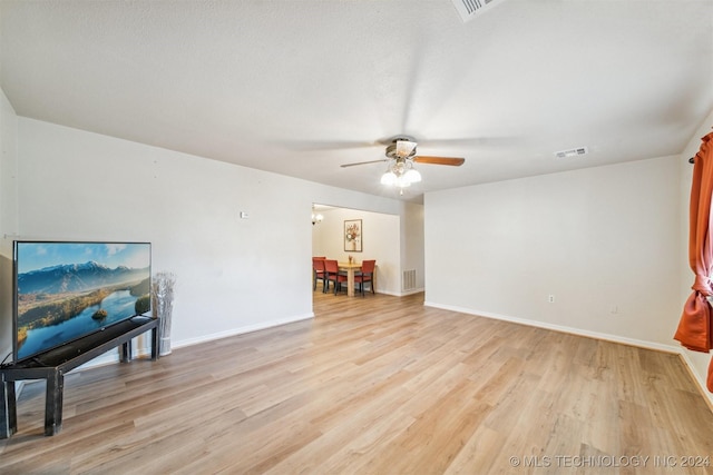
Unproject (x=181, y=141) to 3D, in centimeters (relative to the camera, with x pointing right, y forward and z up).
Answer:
(-201, 300, 110)

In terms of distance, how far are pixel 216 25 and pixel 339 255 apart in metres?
7.23

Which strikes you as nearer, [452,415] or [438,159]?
[452,415]

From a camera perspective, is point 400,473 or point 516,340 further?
point 516,340

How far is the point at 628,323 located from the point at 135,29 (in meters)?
5.86

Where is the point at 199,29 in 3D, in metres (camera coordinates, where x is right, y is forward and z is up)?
(-0.84, 1.40, 1.12)

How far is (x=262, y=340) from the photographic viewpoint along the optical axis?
362 centimetres

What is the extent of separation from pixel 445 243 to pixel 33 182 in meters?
5.89

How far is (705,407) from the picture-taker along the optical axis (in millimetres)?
2178

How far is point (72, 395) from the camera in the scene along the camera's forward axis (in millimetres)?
2285

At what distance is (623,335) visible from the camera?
11.9 feet

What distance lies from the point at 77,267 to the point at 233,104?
1.97 m

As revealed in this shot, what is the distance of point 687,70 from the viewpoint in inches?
66.3

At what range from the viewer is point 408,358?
10.1ft

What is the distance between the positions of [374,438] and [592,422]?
1.70 meters

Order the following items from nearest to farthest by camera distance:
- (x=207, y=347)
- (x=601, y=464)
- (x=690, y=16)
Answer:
(x=690, y=16)
(x=601, y=464)
(x=207, y=347)

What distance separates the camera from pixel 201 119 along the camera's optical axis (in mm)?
2443

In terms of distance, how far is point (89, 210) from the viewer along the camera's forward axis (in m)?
2.79

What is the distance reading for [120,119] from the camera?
247 cm

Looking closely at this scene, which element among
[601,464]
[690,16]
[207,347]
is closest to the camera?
[690,16]

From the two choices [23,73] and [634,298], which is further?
[634,298]

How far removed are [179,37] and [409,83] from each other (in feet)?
4.65

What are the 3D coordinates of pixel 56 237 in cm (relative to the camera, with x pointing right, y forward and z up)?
(-299, 261, 0)
